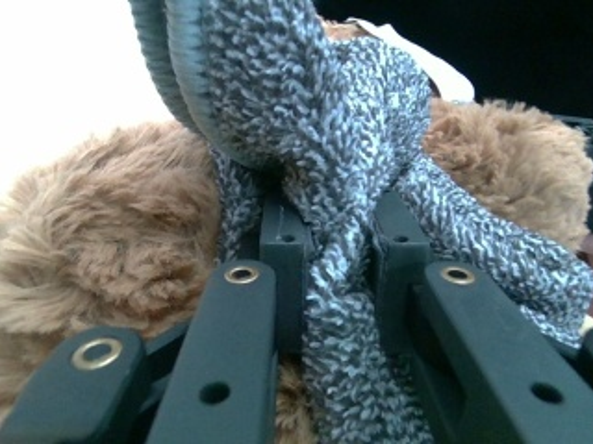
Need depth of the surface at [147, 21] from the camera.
approximately 3.1 inches
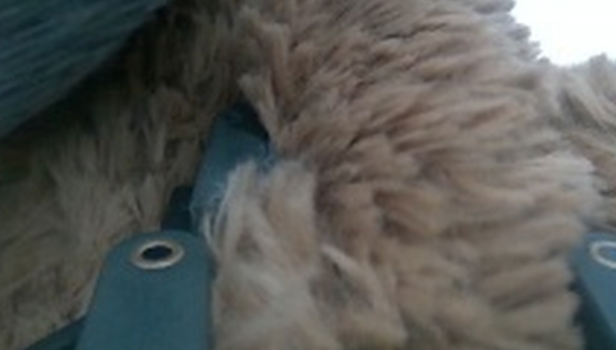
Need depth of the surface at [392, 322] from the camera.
approximately 2.8 inches
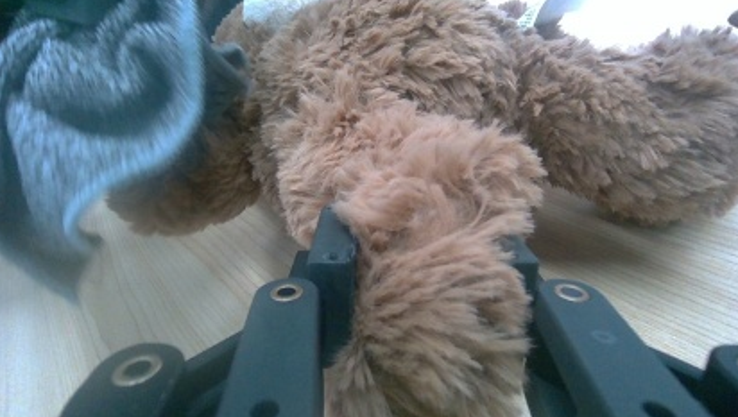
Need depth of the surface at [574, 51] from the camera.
approximately 5.5 inches
